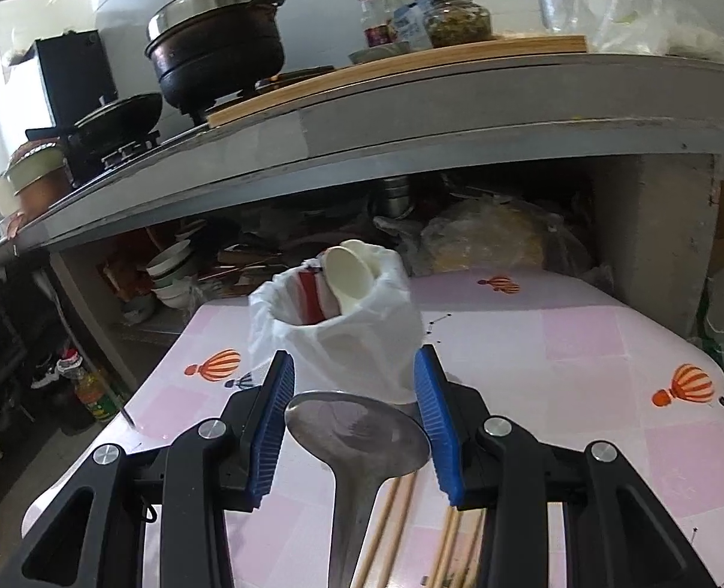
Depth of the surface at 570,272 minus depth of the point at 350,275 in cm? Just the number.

25.2

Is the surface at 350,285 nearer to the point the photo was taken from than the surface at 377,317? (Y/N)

N

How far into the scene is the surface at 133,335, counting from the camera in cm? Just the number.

94.6

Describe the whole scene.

In a kitchen, a black gripper with blue pads reaches over a table covered in a pale pink and white cloth printed with hot-air balloons. A metal utensil, some wooden sticks and a white plastic bag with items inside are on or above the table. Behind it, a counter holds a dark pot, a pan and jars, with bowls and bags stored underneath.

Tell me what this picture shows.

A gripper with blue-padded jaws is at a metal utensil above a table with a balloon-patterned cover, with a kitchen counter behind it.

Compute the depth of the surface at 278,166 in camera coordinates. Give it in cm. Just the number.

40.2

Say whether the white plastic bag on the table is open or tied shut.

Open at the top

